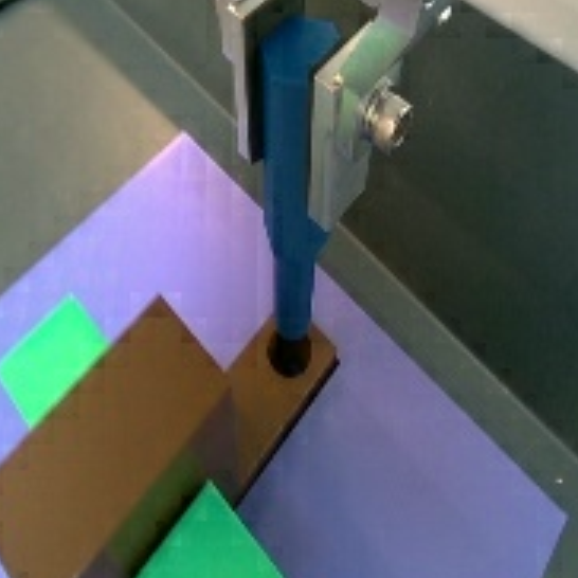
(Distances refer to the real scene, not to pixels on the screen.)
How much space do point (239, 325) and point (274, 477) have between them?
0.055 m

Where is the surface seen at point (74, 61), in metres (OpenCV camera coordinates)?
(-0.167, -0.133, 0.375)

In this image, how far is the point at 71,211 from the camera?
31.7 centimetres

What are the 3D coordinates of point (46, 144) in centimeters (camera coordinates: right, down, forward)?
(-17.1, -7.6, 33.9)

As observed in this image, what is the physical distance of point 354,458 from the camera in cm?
20.7

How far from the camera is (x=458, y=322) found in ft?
0.956

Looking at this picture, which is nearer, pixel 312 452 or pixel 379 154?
pixel 312 452

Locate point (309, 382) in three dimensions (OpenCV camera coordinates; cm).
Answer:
(0.9, 2.9, 21.0)

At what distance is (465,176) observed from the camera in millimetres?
260

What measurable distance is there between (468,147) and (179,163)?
15.2 centimetres

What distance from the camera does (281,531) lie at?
0.635 ft

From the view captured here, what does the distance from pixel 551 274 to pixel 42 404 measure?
0.230 m

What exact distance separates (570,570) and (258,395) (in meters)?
0.169

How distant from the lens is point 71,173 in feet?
1.083

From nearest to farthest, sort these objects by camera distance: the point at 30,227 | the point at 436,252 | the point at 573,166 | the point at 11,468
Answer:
the point at 11,468 < the point at 573,166 < the point at 436,252 < the point at 30,227

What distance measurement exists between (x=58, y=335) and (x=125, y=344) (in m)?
0.041

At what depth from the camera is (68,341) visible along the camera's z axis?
161 mm

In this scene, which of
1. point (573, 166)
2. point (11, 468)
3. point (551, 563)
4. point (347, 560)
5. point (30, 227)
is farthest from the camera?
point (30, 227)

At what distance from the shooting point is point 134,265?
23.9 centimetres

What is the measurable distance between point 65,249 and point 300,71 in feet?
0.537

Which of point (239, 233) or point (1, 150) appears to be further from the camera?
point (1, 150)

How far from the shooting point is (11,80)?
36.2cm

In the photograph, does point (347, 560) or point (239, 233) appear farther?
point (239, 233)
